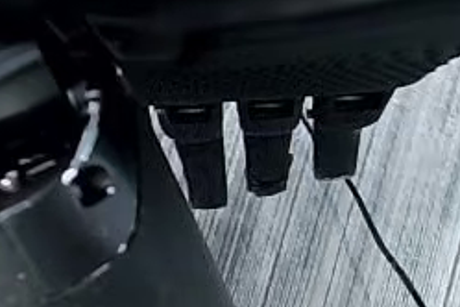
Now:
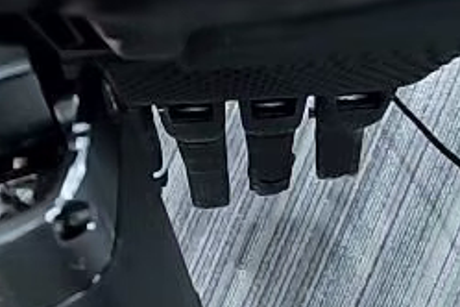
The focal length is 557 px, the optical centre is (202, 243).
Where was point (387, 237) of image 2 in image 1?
[274, 268]
